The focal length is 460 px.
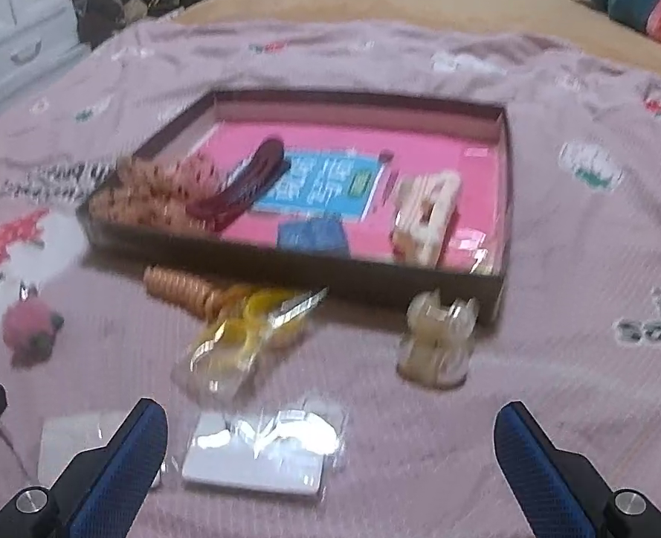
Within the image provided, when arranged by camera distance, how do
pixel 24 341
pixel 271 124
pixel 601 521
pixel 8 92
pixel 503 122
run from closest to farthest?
1. pixel 601 521
2. pixel 24 341
3. pixel 503 122
4. pixel 271 124
5. pixel 8 92

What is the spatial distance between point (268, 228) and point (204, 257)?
0.061 m

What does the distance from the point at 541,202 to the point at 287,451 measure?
0.825ft

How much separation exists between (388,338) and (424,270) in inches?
1.71

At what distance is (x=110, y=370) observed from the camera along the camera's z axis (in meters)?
0.243

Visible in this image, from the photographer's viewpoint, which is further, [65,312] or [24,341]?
[65,312]

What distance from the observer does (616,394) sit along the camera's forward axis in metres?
0.196

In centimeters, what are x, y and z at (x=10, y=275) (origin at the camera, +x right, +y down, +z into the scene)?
(-26.4, 0.3, 31.1)

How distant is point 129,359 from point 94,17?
1827mm

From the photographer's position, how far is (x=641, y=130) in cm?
38.0

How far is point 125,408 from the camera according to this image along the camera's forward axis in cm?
22.3

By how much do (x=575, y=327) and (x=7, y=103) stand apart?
165.4cm

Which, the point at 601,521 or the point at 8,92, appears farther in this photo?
the point at 8,92

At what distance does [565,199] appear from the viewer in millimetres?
311

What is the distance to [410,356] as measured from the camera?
22.7cm

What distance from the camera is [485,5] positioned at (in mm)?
903

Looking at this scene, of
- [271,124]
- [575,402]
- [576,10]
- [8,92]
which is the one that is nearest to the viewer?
[575,402]

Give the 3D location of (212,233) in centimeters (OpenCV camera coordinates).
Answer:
(-8.5, -2.6, 32.3)

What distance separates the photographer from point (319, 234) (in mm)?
279

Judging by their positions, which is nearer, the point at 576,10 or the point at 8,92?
the point at 576,10

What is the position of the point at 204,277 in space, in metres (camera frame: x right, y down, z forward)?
(-0.083, 0.005, 0.293)

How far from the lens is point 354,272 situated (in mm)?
252

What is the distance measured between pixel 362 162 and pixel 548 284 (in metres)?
0.188
